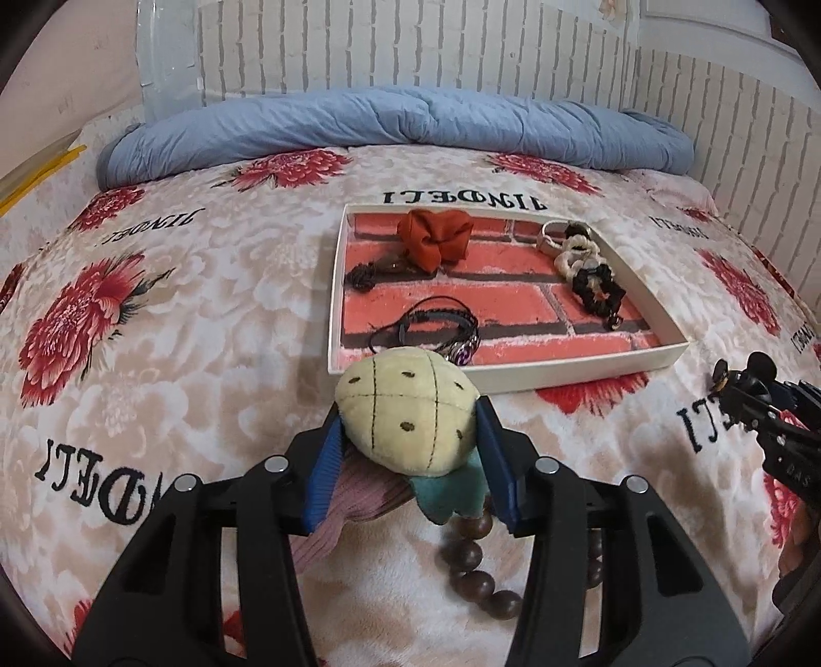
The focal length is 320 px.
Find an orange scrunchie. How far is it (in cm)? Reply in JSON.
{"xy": [434, 236], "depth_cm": 28.5}
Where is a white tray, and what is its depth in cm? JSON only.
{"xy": [580, 367], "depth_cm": 20.5}
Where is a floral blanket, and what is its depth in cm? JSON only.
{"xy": [153, 307], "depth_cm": 25.3}
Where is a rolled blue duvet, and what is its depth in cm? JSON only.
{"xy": [401, 122], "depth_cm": 66.3}
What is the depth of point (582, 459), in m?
0.18
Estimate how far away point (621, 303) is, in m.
0.31
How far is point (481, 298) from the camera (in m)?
0.29
